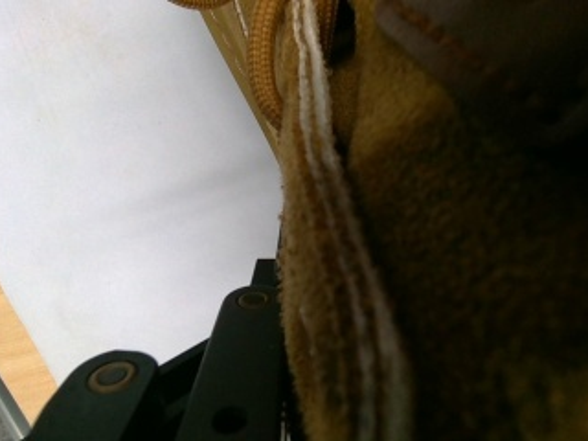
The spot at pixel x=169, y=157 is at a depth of 6.9 inches.
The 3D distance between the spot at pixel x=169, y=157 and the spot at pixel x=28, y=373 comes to 6.0 inches.
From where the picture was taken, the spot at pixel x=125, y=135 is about 6.9 inches away.
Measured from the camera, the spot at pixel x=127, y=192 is 7.1 inches away.
